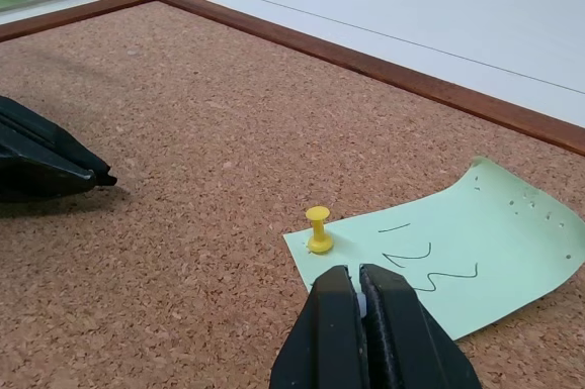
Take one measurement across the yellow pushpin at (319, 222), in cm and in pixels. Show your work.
True size ≈ 1.4 cm
Edge pixels: (319, 206), (320, 253)
Size in the image = √((320 − 319)² + (253 − 206)²) = 47 px
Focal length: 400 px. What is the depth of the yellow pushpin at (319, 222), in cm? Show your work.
Distance = focal length × true size / size in the image = 400 × 1.4 / 47 = 11.9 cm
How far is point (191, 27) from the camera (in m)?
0.235
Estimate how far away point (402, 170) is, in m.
0.144
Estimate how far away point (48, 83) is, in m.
0.185
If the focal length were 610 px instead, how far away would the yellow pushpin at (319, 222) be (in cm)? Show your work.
Distance = focal length × true size / size in the image = 610 × 1.4 / 47 = 18.2 cm
